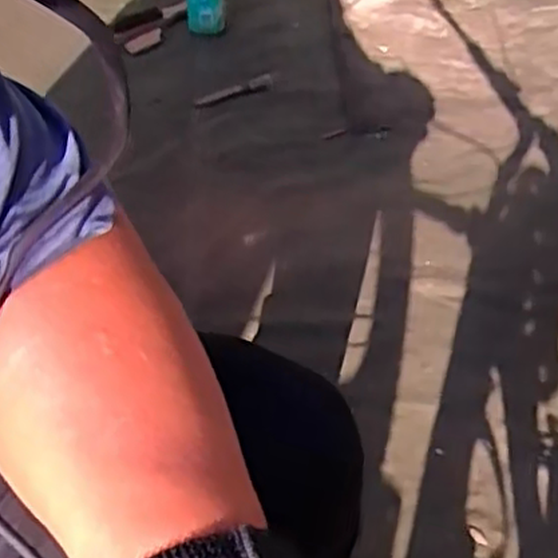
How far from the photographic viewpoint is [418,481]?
903 millimetres

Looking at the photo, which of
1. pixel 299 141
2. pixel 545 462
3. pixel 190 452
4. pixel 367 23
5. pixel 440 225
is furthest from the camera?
pixel 367 23

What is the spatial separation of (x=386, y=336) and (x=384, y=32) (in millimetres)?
779

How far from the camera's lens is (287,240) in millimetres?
1168

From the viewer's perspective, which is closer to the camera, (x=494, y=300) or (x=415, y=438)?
(x=415, y=438)

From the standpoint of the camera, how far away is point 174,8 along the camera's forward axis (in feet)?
5.417

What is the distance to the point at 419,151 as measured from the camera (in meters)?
1.300

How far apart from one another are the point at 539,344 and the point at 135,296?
2.605ft

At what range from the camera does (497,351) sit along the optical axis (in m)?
1.002

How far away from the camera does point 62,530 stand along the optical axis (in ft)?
0.940

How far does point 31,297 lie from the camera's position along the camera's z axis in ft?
1.018

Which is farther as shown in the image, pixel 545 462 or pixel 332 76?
pixel 332 76

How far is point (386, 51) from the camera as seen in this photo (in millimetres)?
1525

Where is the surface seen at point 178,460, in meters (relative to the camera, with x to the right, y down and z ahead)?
(-0.035, 0.063, 0.274)

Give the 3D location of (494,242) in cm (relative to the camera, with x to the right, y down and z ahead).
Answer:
(31.0, -5.2, 112.7)

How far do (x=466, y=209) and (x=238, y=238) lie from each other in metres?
0.353

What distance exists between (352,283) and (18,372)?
826 millimetres

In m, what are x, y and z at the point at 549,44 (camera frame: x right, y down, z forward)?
(0.502, -0.435, 1.437)

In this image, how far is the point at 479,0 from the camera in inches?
62.93

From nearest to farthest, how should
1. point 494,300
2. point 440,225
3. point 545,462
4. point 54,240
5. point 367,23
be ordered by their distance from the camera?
point 54,240 < point 545,462 < point 494,300 < point 440,225 < point 367,23

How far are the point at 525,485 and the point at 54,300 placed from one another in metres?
0.727

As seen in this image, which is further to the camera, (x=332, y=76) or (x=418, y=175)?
(x=332, y=76)

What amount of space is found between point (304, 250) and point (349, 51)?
0.571 m
